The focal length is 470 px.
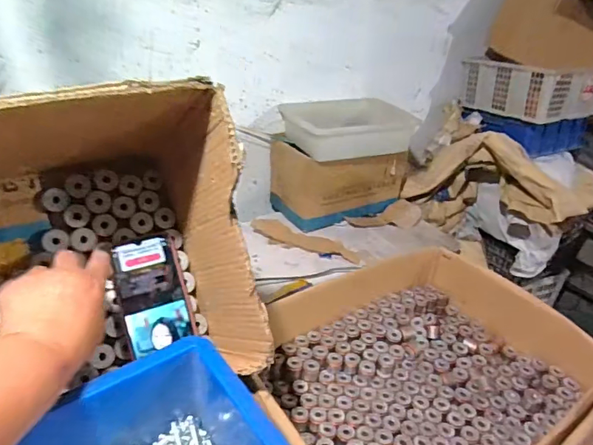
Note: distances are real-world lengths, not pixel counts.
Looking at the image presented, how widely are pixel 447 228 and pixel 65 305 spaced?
56.74 inches

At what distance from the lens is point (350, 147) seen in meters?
1.24

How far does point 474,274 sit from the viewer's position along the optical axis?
799 mm

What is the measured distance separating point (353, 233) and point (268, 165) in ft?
1.09

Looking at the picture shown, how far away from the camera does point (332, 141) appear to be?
1218 millimetres

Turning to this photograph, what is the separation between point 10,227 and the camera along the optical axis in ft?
1.77

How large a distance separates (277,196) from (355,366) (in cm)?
78.8

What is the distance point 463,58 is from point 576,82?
0.38m

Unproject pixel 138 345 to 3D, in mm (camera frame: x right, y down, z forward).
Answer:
(-183, 143, 548)

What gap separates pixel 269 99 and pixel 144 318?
34.57 inches

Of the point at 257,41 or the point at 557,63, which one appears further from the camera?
the point at 557,63

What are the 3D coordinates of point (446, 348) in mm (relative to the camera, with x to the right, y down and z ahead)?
(237, 200, 736)

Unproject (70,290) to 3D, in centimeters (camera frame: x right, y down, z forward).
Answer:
(-19.3, 5.9, 40.4)

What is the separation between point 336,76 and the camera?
4.632ft

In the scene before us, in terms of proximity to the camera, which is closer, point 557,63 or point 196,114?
point 196,114

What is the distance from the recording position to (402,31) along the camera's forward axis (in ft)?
4.83

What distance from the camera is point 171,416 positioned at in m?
0.46

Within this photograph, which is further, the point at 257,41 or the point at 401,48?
the point at 401,48

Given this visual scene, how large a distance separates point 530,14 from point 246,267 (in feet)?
4.58

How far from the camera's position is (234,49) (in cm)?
118.5

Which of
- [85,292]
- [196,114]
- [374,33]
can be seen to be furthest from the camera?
[374,33]

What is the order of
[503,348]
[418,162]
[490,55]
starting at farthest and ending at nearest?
1. [418,162]
2. [490,55]
3. [503,348]

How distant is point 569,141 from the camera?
1.76 metres
